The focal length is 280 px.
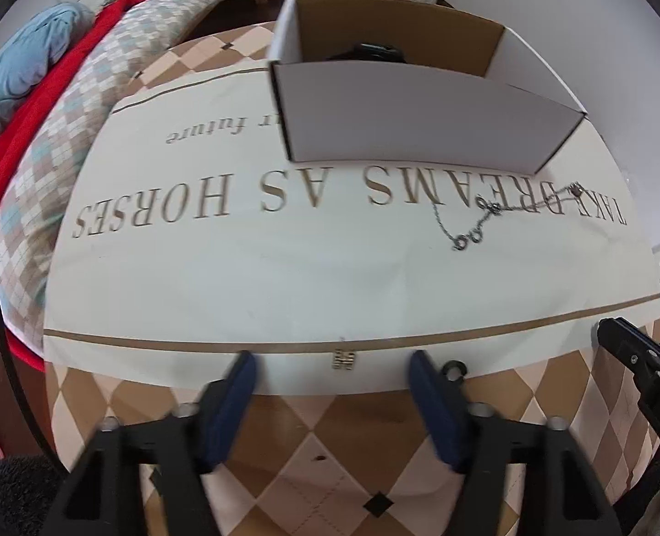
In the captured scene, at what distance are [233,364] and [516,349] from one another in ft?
0.458

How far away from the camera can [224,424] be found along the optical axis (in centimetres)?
7.4

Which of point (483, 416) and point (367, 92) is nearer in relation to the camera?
point (483, 416)

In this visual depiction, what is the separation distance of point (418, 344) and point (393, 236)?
0.056 meters

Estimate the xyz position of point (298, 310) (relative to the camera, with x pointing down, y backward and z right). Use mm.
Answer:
(20, -131, -15)

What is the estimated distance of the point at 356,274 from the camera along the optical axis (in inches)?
5.37

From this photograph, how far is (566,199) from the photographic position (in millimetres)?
153

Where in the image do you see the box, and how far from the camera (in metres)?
[421, 120], 0.126 metres

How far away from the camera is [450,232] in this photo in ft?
0.471

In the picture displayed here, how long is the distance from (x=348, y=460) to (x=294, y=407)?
0.119 feet

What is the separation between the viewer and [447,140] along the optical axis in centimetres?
13.8

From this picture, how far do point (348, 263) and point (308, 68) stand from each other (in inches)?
3.71

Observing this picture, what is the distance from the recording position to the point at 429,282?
5.30 inches

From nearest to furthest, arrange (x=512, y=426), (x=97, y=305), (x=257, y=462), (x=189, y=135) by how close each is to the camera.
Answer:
(x=512, y=426)
(x=257, y=462)
(x=97, y=305)
(x=189, y=135)

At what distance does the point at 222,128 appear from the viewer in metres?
0.173

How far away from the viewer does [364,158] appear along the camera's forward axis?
6.17 inches

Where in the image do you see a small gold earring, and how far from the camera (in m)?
(344, 359), 0.123 m

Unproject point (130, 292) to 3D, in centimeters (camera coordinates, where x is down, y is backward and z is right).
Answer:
(1.3, -13.5, -11.7)

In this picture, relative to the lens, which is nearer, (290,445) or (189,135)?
(290,445)
